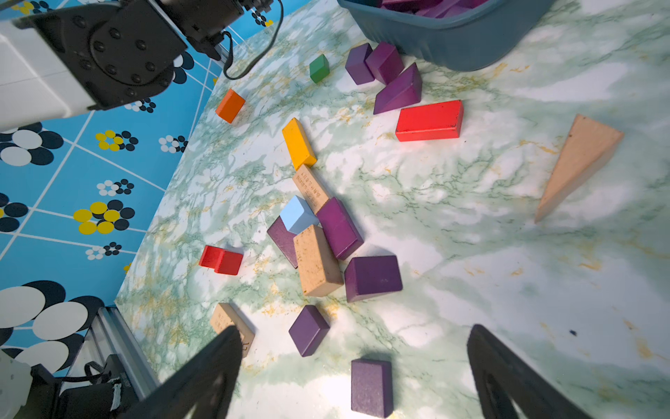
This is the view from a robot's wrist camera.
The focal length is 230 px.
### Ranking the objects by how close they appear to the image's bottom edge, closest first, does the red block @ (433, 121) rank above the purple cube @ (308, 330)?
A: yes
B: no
B

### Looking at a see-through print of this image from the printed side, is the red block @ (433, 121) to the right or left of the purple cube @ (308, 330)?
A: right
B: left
A

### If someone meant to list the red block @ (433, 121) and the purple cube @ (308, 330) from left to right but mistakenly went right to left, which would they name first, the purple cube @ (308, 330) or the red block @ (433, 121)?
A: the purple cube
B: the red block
B

